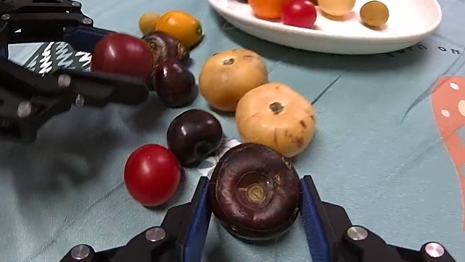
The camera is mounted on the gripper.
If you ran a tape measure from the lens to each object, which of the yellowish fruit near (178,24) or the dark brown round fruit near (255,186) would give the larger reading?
the yellowish fruit
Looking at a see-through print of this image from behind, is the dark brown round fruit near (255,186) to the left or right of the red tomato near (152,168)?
left
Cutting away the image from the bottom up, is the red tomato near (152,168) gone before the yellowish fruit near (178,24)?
yes
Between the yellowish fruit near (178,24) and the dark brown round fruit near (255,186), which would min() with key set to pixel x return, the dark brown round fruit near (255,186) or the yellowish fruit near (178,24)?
the yellowish fruit
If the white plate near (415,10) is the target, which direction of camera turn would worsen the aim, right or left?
left
